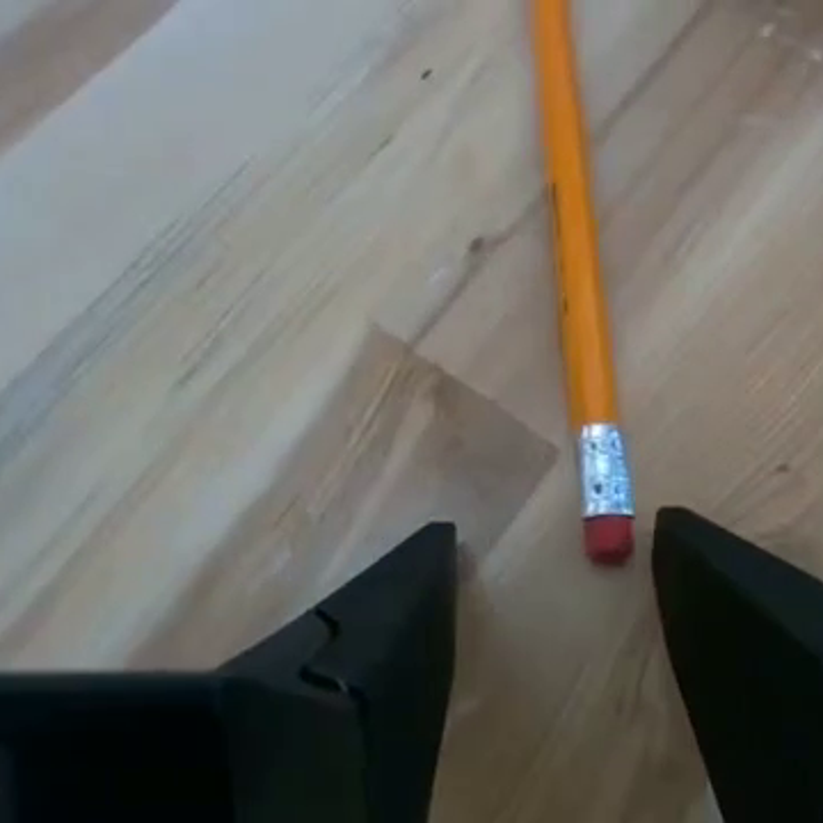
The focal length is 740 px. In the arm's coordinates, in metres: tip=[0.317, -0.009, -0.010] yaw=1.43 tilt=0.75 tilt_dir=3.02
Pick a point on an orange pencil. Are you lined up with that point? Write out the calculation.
Orange pencil: at (568, 163)
Spot straight below the gripper: (561, 551)
Offset right in the picture ≈ 0.004 m
Offset up in the picture ≈ 0.070 m
Picture right, in the arm's axes = (cos(yaw), sin(yaw)) = (cos(1.43), sin(1.43)) = (0.140, 0.990)
Picture up, in the arm's axes = (-sin(yaw), cos(yaw)) = (-0.990, 0.140)
Move = offset right × picture right + offset up × picture up = 0.004 × (0.140, 0.990) + 0.070 × (-0.990, 0.140) = (-0.069, 0.014) m
Target = tip + move = (0.317, -0.009) + (-0.069, 0.014) = (0.248, 0.005) m
Length of the move = √((-0.069)² + 0.014²) = 0.070 m
Lined up (within 0.02 m)? 0.070 ≥ 0.02, so no
